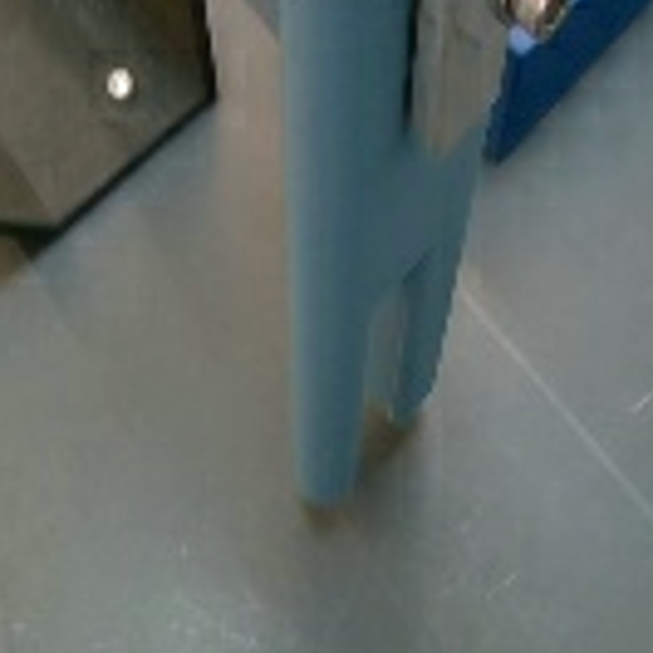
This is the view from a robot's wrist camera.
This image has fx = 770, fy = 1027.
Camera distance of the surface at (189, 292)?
28.5 centimeters.
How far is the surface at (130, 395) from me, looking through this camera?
27.2 centimeters.
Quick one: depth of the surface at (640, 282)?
28.5 centimeters.
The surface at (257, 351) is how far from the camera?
27.7 centimeters.
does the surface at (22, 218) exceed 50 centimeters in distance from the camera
No.
